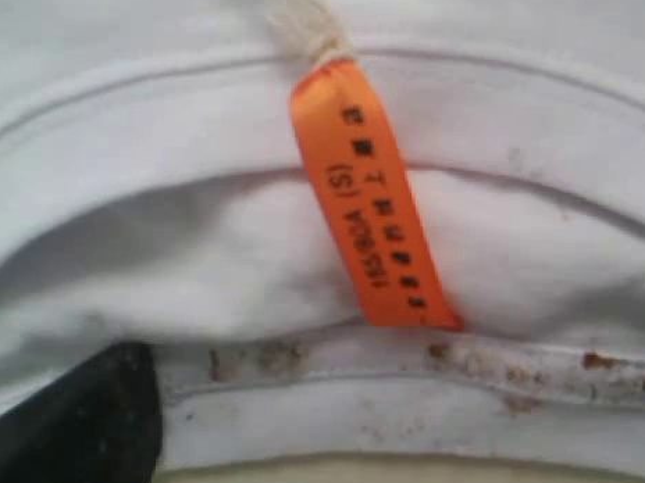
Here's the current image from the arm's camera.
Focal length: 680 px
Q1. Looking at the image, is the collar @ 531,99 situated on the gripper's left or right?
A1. Right.

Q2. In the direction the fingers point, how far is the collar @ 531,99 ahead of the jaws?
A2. Roughly 1.3 centimetres.

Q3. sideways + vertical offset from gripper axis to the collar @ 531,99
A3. 1.8 centimetres right, then 4.8 centimetres up.

